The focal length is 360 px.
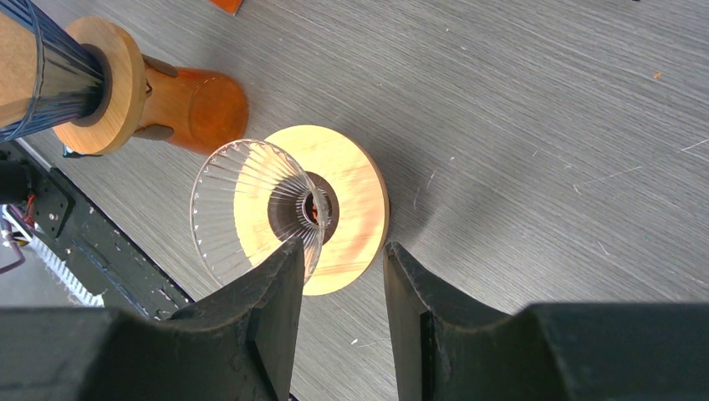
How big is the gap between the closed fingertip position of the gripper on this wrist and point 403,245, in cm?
18.5

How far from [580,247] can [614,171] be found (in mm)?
61

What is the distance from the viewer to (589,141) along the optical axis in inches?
10.58

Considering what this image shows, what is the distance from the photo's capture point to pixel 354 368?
0.351 meters

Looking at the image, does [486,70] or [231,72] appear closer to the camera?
[486,70]

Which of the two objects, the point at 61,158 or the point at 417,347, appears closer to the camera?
the point at 417,347

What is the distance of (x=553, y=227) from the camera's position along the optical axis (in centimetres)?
28.1

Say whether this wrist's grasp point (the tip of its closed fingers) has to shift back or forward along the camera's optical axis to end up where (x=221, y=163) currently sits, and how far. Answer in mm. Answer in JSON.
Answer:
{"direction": "forward", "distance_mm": 79}

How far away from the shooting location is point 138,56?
10.00 inches

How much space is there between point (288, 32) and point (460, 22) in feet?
0.543

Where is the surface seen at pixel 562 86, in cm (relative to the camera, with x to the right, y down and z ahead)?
(16.2, -9.1, 27.4)

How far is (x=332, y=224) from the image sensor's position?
0.809 ft

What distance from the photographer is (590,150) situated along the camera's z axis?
0.883 ft

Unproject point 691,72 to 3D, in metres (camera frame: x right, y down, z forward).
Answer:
(0.233, -0.091, 0.245)

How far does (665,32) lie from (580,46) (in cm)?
5.0

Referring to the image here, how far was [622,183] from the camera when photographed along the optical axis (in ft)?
0.862

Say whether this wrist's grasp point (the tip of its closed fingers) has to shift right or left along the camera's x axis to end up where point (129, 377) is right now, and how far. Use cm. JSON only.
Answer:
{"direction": "left", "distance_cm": 2.0}

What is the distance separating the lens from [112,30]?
252mm

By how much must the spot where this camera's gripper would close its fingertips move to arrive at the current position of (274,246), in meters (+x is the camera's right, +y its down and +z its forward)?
(-0.052, 0.012, 0.116)

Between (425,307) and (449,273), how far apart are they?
247 mm

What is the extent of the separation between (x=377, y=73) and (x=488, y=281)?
206mm

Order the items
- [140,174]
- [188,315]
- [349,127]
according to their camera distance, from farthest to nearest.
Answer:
[140,174], [349,127], [188,315]

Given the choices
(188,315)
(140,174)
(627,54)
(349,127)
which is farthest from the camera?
(140,174)

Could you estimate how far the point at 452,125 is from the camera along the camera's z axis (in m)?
0.305

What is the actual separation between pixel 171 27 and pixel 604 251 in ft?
1.604

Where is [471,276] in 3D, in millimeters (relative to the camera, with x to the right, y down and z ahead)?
(103, 60, 306)

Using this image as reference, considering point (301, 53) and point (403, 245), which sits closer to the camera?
point (403, 245)
